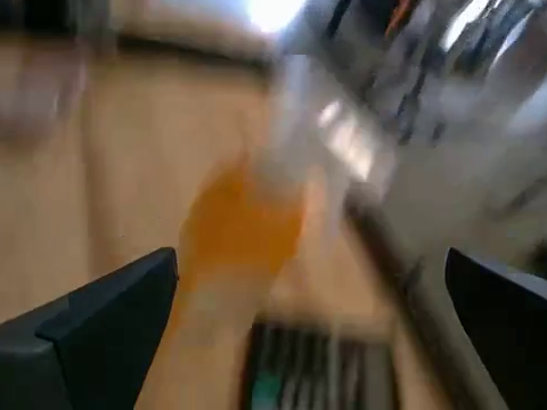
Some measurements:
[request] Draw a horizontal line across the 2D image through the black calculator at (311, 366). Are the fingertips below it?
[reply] no
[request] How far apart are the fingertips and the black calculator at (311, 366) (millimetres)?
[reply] 279 millimetres
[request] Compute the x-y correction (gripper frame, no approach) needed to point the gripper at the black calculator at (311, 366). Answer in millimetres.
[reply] 13 millimetres to the right, 213 millimetres down
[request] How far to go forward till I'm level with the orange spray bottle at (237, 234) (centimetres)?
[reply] 13.8 centimetres
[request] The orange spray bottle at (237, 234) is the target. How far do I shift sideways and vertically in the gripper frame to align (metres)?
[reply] 0.045 metres to the left, 0.054 metres down
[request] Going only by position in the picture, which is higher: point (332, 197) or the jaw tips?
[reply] point (332, 197)
